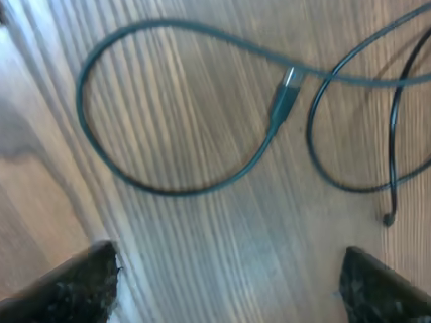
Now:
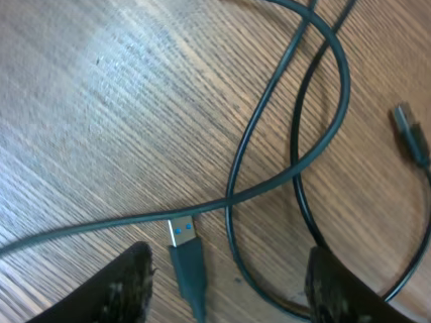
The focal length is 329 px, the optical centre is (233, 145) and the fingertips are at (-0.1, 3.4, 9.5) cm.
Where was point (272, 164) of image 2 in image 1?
[368, 71]
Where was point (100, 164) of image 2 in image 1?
[269, 1]
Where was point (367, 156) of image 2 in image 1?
[424, 103]
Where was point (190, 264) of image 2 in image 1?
[285, 102]
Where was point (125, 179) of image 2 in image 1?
[278, 23]
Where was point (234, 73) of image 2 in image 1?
out of view
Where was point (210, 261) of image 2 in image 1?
[294, 108]
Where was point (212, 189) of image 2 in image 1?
[324, 63]
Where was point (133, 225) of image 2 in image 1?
[264, 57]
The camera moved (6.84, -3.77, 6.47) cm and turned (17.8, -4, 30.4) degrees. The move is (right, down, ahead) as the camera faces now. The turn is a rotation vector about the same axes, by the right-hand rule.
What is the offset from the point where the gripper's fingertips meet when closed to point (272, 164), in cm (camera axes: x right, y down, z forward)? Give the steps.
Match in image 1: (368, 71)
Lens distortion: small
With the camera's turn undone = (368, 71) rotated by (-17.8, 4, -30.4) degrees = (358, 107)
Shift in x = 358 - 272 = 86 px
Pixels from centre = 358 - 233 = 125 px
Depth = (focal length * move right - pixels from centre * move ahead) / shift = (329 * 6.84 - 125 * 6.47) / 86 = (2250.36 - 808.75) / 86 = 1441.61 / 86 = 16.8 cm
Right of the camera = (x - centre x) * depth / focal length = (272 - 233) * 16.8 / 329 = 2.0 cm
Down from the camera = (y - centre y) * depth / focal length = (164 - 145) * 16.8 / 329 = 1.0 cm
From the fingertips = (right, down, depth) - fingertips = (2.0, 1.0, 16.8) - (-0.1, 3.4, 9.5) = (2.1, -2.4, 7.3) cm
Between the fingers? no
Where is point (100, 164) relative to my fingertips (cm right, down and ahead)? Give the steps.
Match in image 1: (269, 1)
Lens distortion: small
With the camera's turn undone = (269, 1) rotated by (-17.8, 4, -30.4) degrees = (241, 103)
Shift in x = 241 - 100 = 141 px
Pixels from centre = 241 - 233 = 8 px
Depth = (focal length * move right - pixels from centre * move ahead) / shift = (329 * 6.84 - 8 * 6.47) / 141 = (2250.36 - 51.76) / 141 = 2198.6 / 141 = 15.6 cm
Right of the camera = (x - centre x) * depth / focal length = (100 - 233) * 15.6 / 329 = -6.3 cm
Down from the camera = (y - centre y) * depth / focal length = (164 - 145) * 15.6 / 329 = 0.9 cm
From the fingertips = (right, down, depth) - fingertips = (-6.3, 0.9, 15.6) - (-0.1, 3.4, 9.5) = (-6.2, -2.5, 6.1) cm
Between the fingers? no
